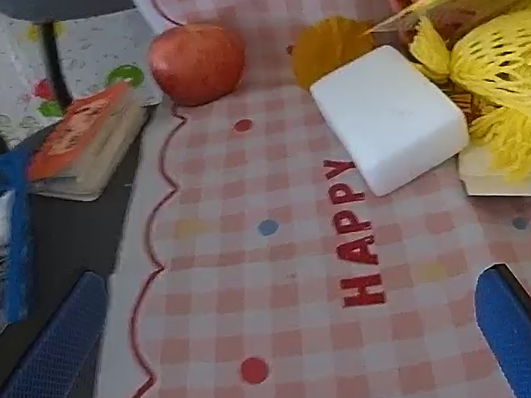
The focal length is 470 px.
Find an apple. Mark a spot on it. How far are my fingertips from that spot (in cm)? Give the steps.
Where the fingertips would meet: pixel (288, 264), depth ~ 13.1 cm
Apple: pixel (197, 63), depth ~ 37.2 cm
Forward = object depth - fingertip depth = 37.2 - 13.1 = 24.1 cm
Right of the fingertips ~ -7.4 cm
Down from the fingertips ~ -9.9 cm
Total distance = sqrt(forward**2 + right**2 + down**2) = sqrt(24.1**2 + (-7.4)**2 + (-9.9)**2) = 27.1 cm
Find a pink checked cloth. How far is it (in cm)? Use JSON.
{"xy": [286, 308], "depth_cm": 24.0}
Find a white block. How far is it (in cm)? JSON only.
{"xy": [387, 119], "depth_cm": 28.3}
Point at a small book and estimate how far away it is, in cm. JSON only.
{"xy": [88, 137], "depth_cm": 33.2}
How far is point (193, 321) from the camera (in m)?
0.24
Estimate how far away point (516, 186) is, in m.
0.25
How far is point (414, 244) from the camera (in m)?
0.25
